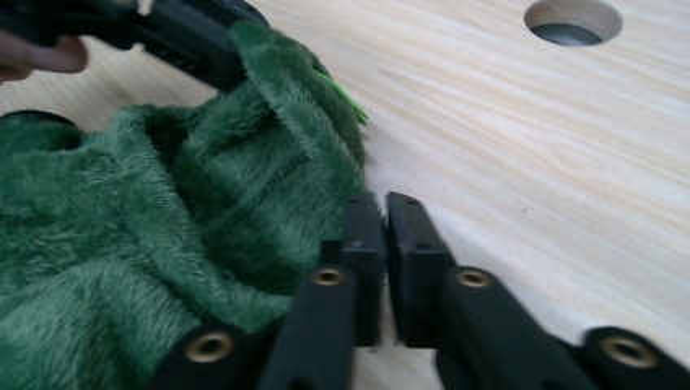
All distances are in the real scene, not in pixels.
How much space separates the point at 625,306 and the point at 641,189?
52mm

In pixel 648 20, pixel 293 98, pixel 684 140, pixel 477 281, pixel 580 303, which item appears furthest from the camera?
pixel 648 20

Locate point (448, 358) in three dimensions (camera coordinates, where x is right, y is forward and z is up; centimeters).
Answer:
(2.0, 6.8, -3.2)

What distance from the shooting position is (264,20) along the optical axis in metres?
0.144

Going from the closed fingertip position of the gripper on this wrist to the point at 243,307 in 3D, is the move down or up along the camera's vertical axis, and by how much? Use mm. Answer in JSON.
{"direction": "down", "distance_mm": 24}

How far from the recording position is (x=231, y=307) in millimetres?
93

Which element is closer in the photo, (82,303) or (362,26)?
(82,303)

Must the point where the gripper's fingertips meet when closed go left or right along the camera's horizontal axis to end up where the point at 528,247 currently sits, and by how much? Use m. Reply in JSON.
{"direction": "right", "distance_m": 0.062}

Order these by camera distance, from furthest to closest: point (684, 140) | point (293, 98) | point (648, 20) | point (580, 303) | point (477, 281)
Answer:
point (648, 20) → point (684, 140) → point (580, 303) → point (293, 98) → point (477, 281)

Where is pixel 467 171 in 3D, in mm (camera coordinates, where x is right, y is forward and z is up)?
(55, 157, 10)

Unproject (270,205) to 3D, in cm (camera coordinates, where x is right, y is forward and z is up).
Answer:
(-2.8, 13.5, -0.4)

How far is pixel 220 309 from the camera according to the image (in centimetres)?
9.2

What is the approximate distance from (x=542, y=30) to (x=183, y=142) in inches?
8.43

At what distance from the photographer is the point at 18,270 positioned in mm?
103

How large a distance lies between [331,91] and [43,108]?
219 mm

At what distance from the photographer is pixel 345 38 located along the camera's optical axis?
22.1cm

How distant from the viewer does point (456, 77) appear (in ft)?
0.623

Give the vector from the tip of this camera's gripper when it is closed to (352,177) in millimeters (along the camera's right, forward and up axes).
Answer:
(-6, 1, 12)

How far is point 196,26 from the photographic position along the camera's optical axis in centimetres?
11.5

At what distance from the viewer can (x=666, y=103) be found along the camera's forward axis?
0.162 meters

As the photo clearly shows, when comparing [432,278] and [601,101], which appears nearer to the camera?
[432,278]

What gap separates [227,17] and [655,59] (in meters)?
0.206

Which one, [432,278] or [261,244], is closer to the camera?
[432,278]

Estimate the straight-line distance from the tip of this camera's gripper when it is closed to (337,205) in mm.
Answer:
13

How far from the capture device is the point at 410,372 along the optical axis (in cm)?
11.9

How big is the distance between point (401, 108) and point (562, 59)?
9.1cm

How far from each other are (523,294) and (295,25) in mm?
209
